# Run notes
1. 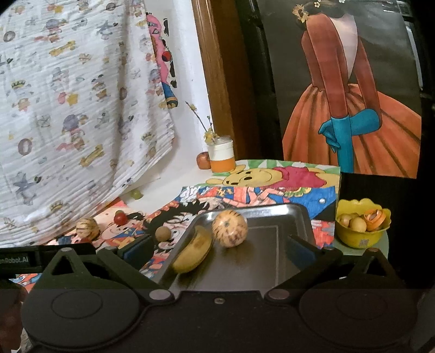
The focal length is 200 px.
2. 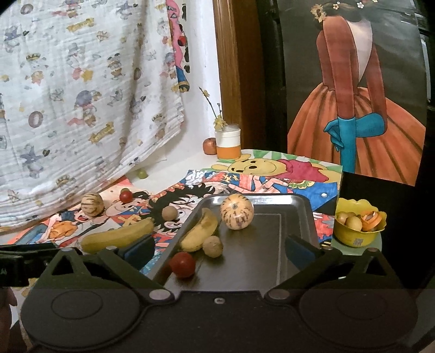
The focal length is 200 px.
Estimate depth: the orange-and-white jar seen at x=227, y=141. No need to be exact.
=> ~61 cm
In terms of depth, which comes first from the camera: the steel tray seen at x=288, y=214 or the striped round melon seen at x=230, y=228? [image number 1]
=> the striped round melon
